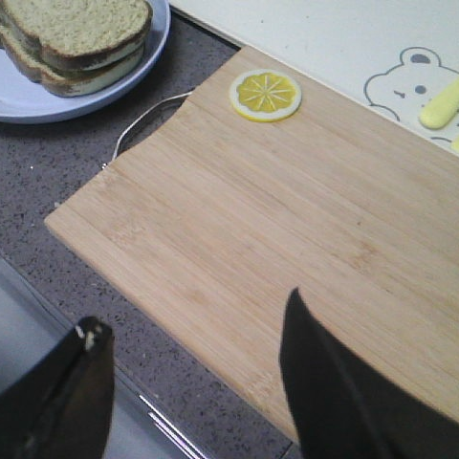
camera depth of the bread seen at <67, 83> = 394 millimeters
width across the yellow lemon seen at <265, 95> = 58 millimeters
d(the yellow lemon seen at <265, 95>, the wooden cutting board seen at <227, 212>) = 115 millimeters
